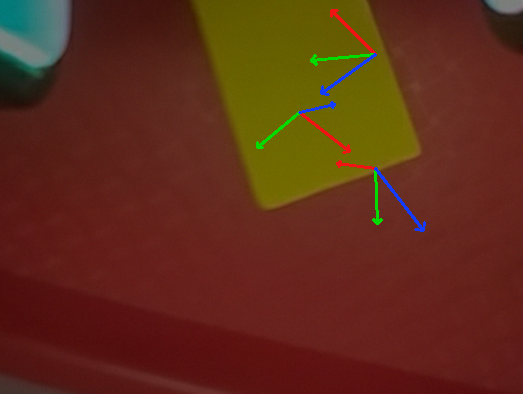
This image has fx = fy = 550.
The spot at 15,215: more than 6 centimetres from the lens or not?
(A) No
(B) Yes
(B) Yes
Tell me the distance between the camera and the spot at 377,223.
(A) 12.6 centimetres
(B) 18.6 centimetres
(A) 12.6 centimetres
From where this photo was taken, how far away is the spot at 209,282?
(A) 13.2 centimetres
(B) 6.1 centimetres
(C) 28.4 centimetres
(A) 13.2 centimetres
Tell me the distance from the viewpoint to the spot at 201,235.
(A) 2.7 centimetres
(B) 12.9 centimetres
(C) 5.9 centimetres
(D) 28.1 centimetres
(B) 12.9 centimetres
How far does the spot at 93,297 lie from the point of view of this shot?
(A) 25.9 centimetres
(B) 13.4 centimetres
(B) 13.4 centimetres
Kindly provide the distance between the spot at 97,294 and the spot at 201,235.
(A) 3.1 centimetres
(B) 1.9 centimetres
(A) 3.1 centimetres
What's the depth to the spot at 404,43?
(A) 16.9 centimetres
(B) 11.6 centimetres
(B) 11.6 centimetres
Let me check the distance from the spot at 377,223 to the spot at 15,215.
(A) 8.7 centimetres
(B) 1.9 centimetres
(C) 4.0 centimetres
(A) 8.7 centimetres
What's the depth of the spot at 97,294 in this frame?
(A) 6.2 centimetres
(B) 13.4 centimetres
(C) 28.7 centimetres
(B) 13.4 centimetres
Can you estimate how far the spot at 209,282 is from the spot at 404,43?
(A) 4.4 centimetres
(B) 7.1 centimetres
(B) 7.1 centimetres
